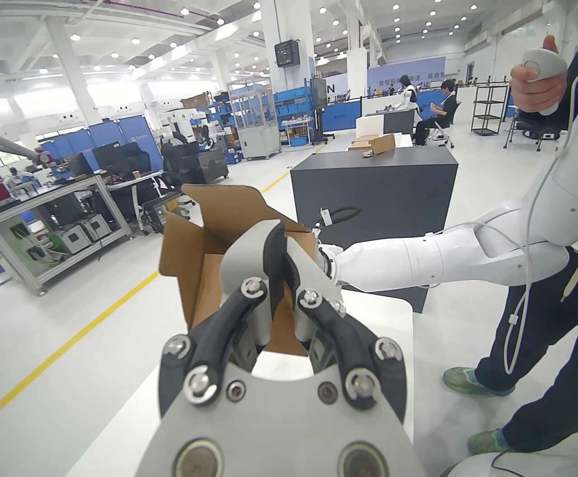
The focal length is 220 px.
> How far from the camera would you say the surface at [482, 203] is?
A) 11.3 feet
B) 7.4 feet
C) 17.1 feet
B
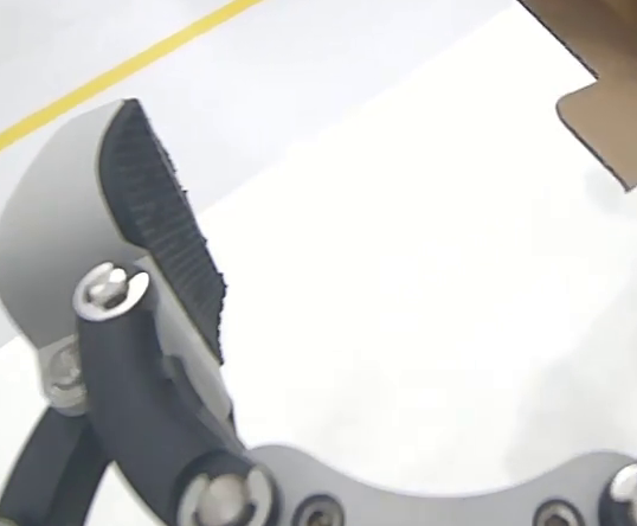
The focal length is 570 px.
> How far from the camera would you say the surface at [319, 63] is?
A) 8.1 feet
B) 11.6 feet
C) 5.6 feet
C
